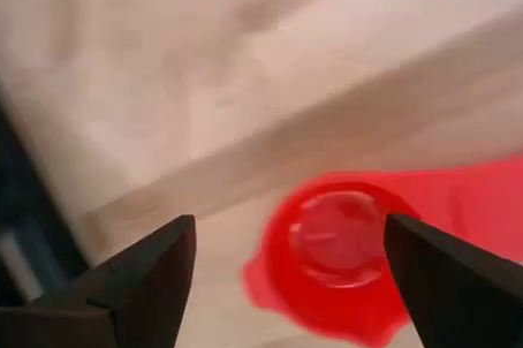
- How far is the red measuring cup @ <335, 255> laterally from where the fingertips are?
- Right 2.3 centimetres
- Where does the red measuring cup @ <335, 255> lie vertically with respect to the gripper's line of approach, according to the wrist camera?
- Down 3.1 centimetres
